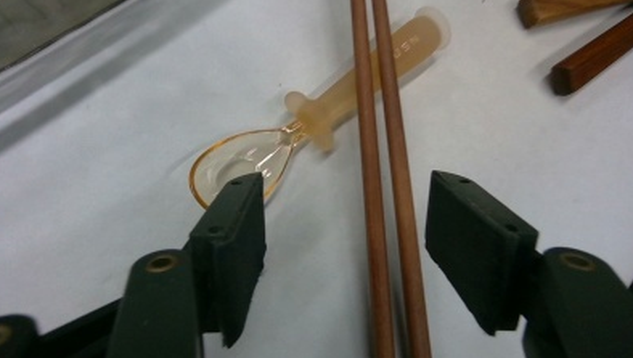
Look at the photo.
point (556, 159) distance from lens - 7 inches
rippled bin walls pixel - not in the image
pixel of the spoon - (317, 129)
chopsticks pixel - (402, 180)
